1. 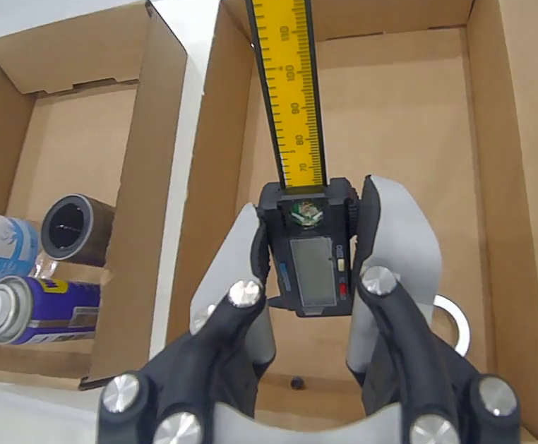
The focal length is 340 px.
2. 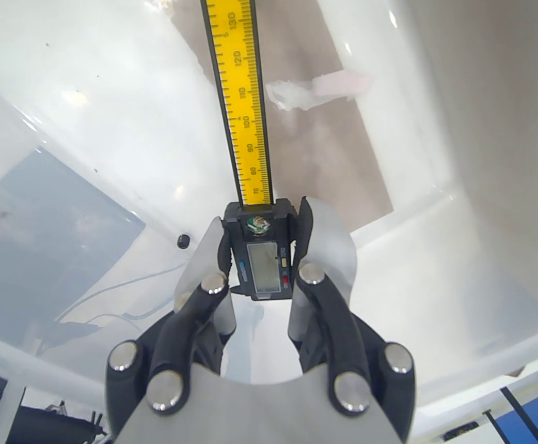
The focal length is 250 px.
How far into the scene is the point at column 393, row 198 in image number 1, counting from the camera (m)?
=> Somewhere near 0.099 m.
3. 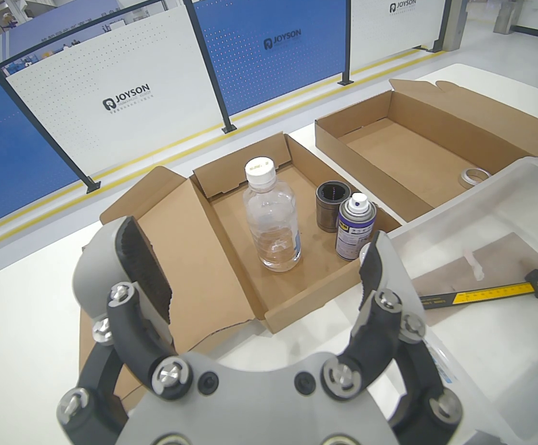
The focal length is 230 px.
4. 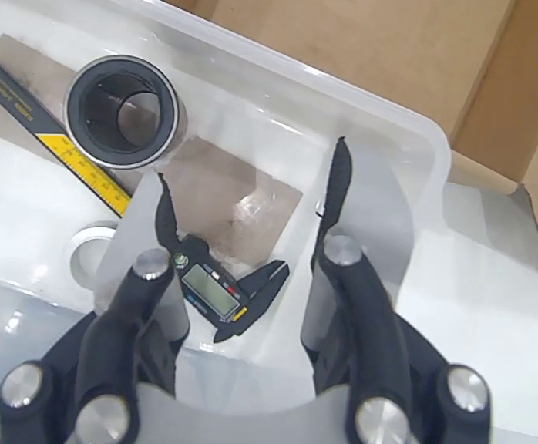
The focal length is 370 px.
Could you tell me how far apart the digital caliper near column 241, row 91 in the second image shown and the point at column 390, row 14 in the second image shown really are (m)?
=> 0.085 m or so.
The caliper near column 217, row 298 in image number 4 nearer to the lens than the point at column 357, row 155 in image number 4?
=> Nope.
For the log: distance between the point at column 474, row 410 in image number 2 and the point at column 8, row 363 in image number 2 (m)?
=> Roughly 4.542 m in a straight line.
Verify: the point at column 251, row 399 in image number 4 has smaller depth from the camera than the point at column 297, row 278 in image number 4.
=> Yep.
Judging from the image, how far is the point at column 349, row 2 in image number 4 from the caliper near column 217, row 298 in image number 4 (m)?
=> Roughly 0.212 m.
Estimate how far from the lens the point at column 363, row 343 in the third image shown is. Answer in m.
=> Maybe 0.071 m.
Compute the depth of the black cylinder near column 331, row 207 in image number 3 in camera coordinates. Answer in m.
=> The camera is 0.341 m from the black cylinder near column 331, row 207 in image number 3.
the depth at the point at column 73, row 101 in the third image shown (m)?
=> I'd estimate 1.699 m.
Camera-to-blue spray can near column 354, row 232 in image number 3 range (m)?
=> About 0.296 m from the camera.
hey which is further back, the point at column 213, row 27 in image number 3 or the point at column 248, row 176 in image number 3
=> The point at column 213, row 27 in image number 3 is deeper.
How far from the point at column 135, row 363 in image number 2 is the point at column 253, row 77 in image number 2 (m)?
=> It comes to 0.093 m.
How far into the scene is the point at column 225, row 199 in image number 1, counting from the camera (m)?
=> 0.289 m, roughly.
